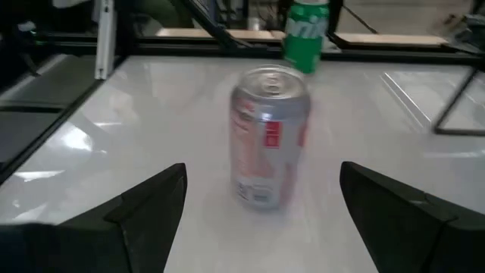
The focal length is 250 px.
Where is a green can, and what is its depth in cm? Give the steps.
Location: (307, 20)
Edge pixels: (285, 31), (323, 38)
Size in the image = √((323 - 285)² + (38 - 31)²) = 39 px
True size ≈ 6.5 cm
Distance from the camera = focal length · true size / size in the image = 250 · 6.5 / 39 = 41.7 cm
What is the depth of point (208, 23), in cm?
47.7
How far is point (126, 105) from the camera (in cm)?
38.2
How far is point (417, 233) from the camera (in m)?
0.067
